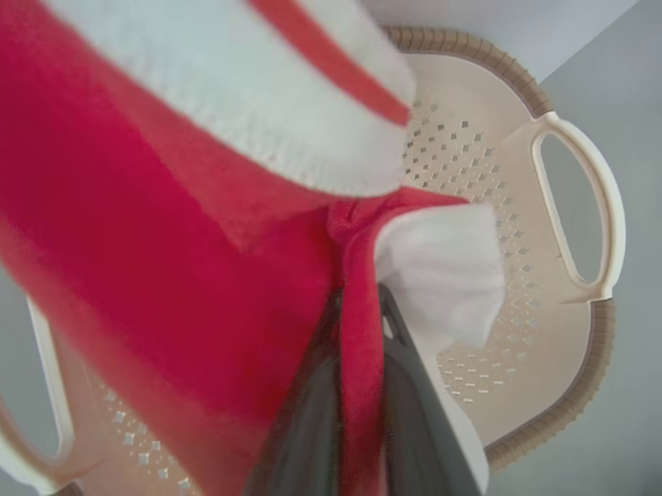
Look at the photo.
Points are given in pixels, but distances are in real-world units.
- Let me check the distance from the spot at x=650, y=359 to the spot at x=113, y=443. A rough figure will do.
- It's about 56 centimeters.
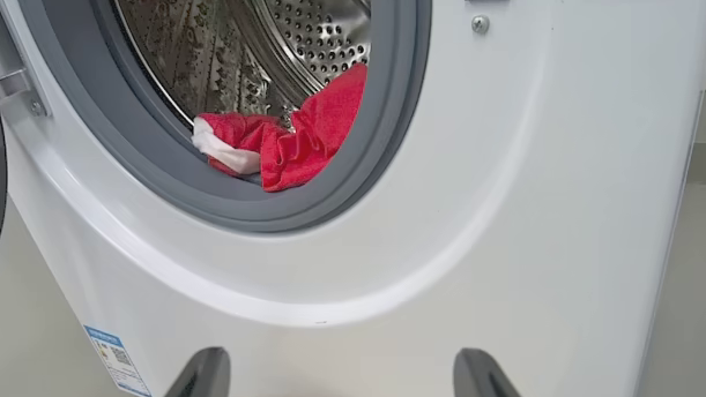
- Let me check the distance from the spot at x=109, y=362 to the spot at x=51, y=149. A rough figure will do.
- It's about 31 centimeters.
